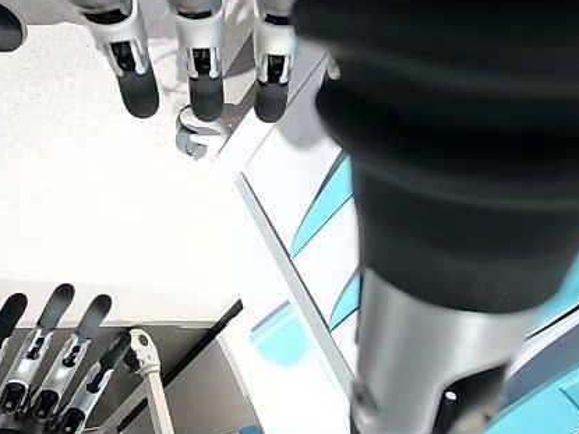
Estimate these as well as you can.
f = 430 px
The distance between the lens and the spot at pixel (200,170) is 38.3 inches.
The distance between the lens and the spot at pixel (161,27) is 28.7 inches.
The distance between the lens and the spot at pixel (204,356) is 60.8 inches.
